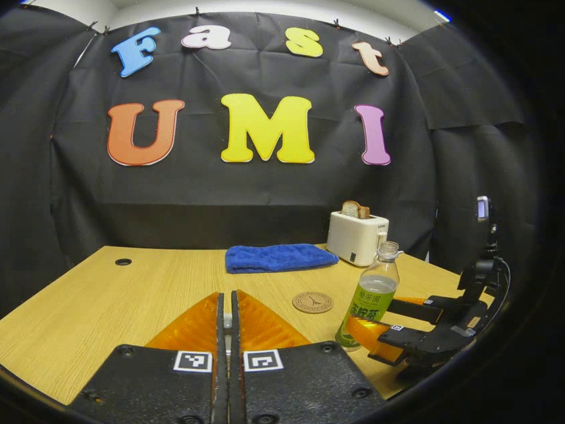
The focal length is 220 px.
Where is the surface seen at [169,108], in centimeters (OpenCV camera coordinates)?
(-37.4, -42.1, 59.3)

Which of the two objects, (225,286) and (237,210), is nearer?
(225,286)

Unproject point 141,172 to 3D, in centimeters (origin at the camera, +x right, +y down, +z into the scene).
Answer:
(-44.5, -14.7, 56.4)

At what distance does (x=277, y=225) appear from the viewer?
0.708 m

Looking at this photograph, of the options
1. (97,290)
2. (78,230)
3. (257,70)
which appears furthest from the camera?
(257,70)

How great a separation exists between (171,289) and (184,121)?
597 millimetres

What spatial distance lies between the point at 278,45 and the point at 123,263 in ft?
3.730

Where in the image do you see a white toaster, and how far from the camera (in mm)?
[357, 237], 582 mm

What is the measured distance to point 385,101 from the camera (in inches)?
32.34

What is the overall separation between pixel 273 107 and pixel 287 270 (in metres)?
0.610

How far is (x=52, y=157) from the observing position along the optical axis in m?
0.407

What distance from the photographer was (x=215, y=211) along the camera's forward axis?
63.9cm

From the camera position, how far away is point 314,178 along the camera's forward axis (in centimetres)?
73.3

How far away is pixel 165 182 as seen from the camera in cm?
59.0

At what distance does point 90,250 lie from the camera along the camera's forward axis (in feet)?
1.736

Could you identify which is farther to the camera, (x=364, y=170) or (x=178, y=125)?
(x=364, y=170)

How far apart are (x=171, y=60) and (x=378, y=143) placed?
934mm

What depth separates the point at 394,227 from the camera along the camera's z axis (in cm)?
84.3
